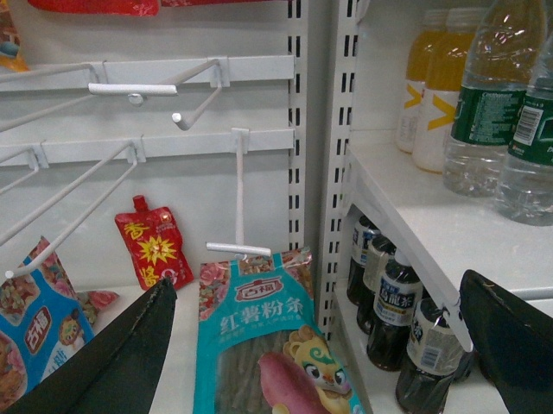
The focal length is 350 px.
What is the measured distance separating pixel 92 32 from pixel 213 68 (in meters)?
0.15

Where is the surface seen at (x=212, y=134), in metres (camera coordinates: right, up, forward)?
(-0.100, 0.114, 0.483)

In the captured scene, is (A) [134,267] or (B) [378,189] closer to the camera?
(B) [378,189]

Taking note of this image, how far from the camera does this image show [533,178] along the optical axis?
314mm

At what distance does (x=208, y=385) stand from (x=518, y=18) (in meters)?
0.50

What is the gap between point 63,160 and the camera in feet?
1.54

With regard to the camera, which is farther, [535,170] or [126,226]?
[126,226]

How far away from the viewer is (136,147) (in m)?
0.47

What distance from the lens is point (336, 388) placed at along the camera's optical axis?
40.7 cm

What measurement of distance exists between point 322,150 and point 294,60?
0.16m

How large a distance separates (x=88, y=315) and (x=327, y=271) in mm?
412

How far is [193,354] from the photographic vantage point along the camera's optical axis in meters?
0.49

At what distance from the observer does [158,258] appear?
57.3 cm

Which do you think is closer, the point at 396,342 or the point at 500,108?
the point at 500,108

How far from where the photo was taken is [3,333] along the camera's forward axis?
0.29 meters

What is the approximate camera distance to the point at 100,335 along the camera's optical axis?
0.245 feet

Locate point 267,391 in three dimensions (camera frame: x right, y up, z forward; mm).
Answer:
(-19, -198, 390)

